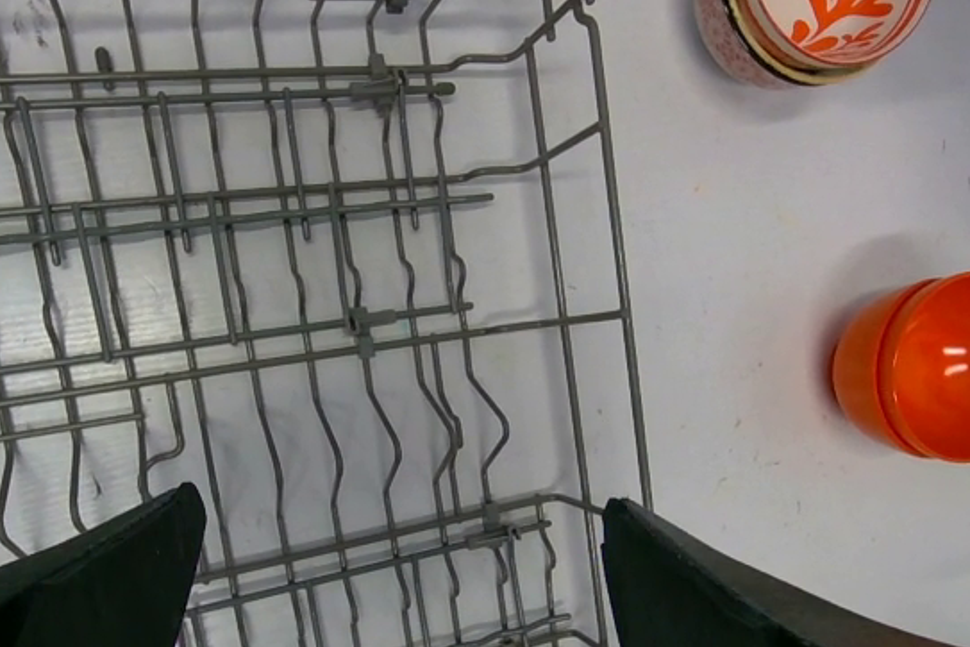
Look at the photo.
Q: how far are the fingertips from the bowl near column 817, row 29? 405 mm
